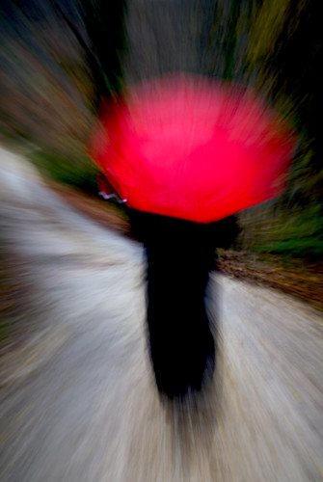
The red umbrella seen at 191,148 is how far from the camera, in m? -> 1.50
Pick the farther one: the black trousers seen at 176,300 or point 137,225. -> point 137,225
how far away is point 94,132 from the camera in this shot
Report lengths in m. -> 1.86
